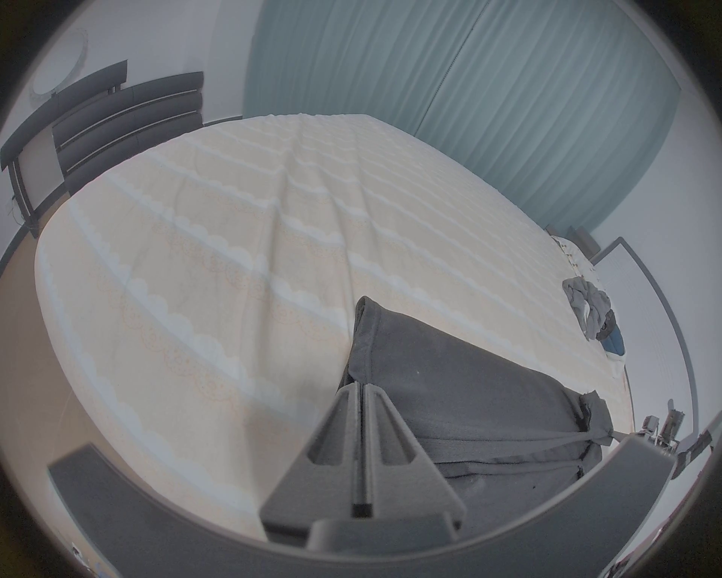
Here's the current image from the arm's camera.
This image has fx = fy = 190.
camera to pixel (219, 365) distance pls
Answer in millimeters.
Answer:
108 mm
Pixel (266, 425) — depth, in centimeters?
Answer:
10.0 cm
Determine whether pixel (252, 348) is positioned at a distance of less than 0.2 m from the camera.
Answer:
Yep
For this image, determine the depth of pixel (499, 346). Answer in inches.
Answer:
8.3 in
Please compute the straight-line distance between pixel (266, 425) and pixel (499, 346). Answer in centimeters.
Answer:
26.0 cm
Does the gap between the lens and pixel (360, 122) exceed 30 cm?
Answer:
Yep
